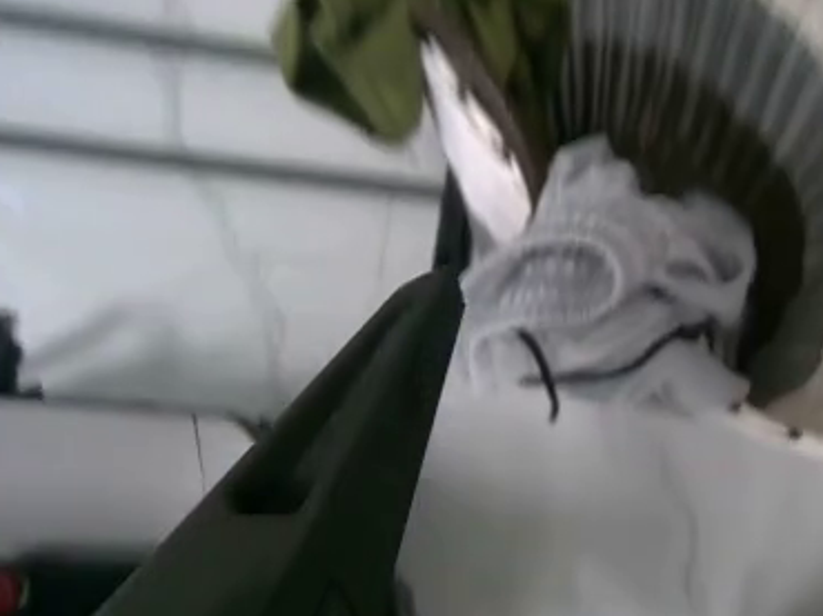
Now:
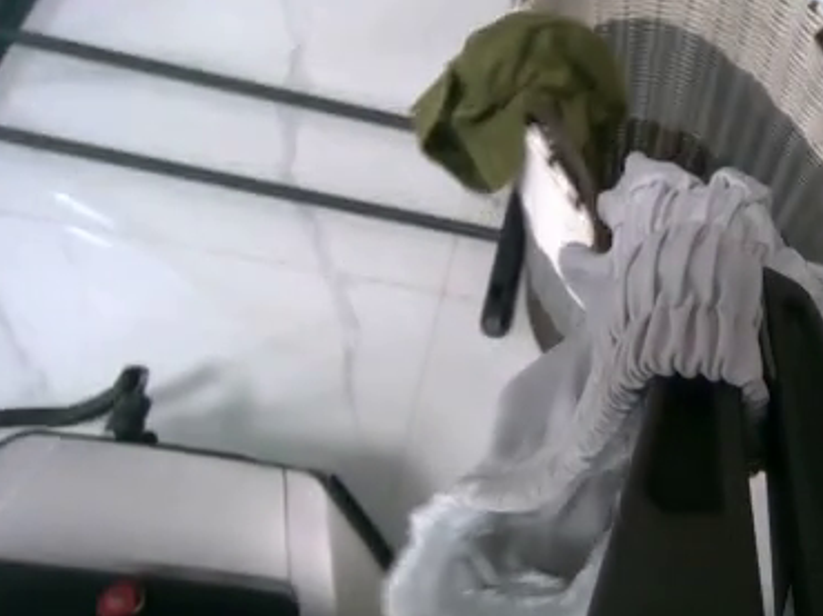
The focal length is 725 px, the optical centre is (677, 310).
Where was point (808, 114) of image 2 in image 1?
[813, 5]
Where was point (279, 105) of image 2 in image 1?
[154, 49]
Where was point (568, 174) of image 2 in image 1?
[486, 110]
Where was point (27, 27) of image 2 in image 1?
out of view
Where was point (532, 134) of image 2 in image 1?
[431, 54]
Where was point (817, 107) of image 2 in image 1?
out of view
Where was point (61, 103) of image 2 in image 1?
out of view
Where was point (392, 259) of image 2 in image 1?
[315, 230]
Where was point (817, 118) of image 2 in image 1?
out of view
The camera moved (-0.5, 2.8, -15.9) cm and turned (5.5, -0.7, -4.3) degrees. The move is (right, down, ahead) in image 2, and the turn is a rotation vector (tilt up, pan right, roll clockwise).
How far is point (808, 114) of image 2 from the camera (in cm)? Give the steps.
In image 1: (813, 5)
Lens distortion: small
Without the rotation = (813, 5) rotated by (-5.5, 0.7, 4.3) degrees = (837, 94)
Parallax in x = 837 - 808 = 29 px
Pixels from centre = 837 - 677 = 160 px
Depth = (focal length × move right - pixels from centre × move ahead) / parallax = (725 × (-0.5) - 160 × (-15.9)) / 29 = (-362.5 - (-2544)) / 29 = 2181.5 / 29 = 75.2 cm
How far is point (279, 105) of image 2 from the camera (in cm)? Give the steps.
In image 1: (154, 49)
Lens distortion: small
Without the rotation = (154, 49) rotated by (-5.5, 0.7, 4.3) degrees = (201, 91)
Parallax in x = 201 - 279 = -78 px
Pixels from centre = 201 - 677 = -476 px
Depth = (focal length × move right - pixels from centre × move ahead) / parallax = (725 × (-0.5) - (-476) × (-15.9)) / (-78) = (-362.5 - 7568.4) / (-78) = -7930.9 / (-78) = 101.7 cm
